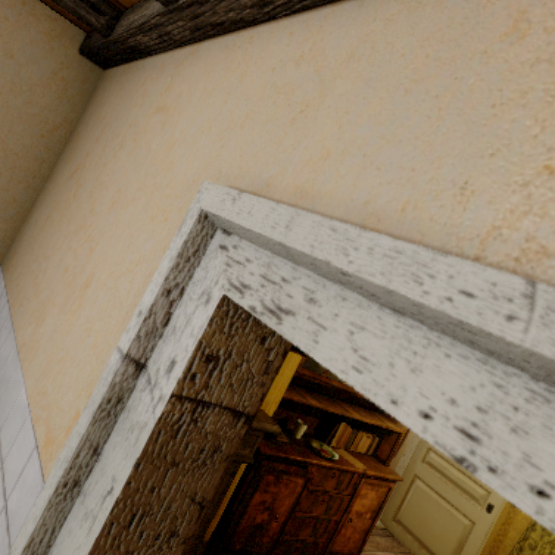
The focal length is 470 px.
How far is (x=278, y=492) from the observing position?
149 inches

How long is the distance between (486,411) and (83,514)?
872 mm

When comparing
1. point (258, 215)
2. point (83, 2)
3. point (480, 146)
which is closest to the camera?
point (480, 146)

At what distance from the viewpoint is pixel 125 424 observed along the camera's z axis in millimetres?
1007

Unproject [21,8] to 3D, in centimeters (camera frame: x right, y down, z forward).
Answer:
(-141, -149, 248)

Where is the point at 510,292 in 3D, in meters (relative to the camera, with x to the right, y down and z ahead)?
(0.22, 0.01, 0.46)

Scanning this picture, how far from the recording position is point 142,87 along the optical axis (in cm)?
198

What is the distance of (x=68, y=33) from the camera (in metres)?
2.63

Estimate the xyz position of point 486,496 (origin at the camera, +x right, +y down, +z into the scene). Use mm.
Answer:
(2227, 2322, 5231)

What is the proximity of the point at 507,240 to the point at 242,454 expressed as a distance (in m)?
3.09

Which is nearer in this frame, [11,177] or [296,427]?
[11,177]

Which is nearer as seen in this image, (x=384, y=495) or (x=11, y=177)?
(x=11, y=177)

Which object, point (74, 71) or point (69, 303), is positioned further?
point (74, 71)

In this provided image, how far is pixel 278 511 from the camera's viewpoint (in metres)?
3.83

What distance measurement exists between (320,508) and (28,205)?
336 cm

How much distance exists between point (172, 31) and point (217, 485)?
4.92ft

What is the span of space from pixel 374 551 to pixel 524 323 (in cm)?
565

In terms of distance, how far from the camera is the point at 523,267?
20.4 inches

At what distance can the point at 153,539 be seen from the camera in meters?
1.01

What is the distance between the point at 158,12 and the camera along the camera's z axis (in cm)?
157

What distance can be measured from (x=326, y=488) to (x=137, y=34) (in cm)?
377

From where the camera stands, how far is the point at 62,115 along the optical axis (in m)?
2.75

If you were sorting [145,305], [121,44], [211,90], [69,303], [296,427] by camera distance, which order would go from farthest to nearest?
1. [296,427]
2. [121,44]
3. [69,303]
4. [211,90]
5. [145,305]
